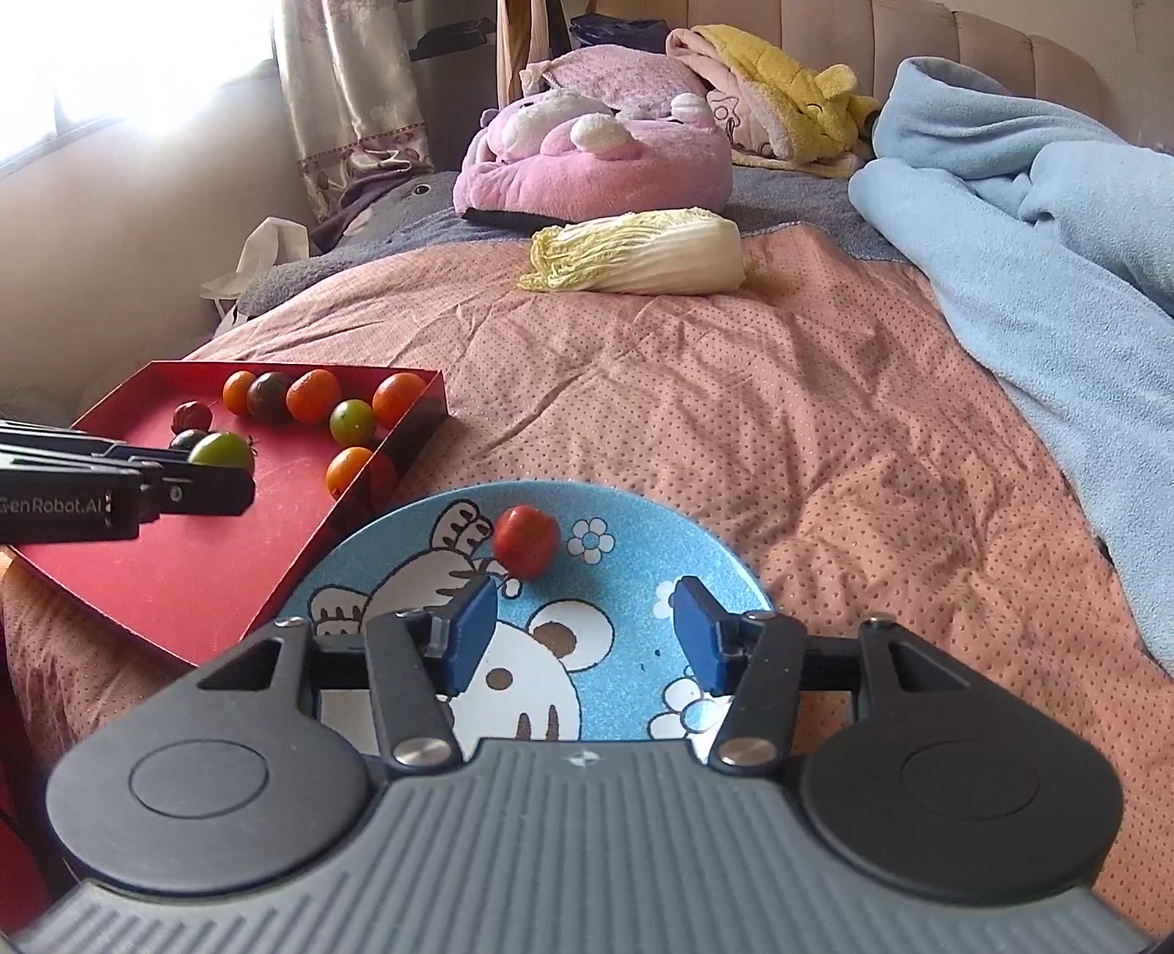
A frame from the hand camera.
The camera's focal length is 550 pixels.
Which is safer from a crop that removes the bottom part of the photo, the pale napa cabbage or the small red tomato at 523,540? the pale napa cabbage
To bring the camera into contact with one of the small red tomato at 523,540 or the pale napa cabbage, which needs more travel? the pale napa cabbage
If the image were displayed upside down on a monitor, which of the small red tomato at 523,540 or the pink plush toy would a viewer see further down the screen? the pink plush toy
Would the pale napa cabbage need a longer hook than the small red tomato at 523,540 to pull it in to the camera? yes
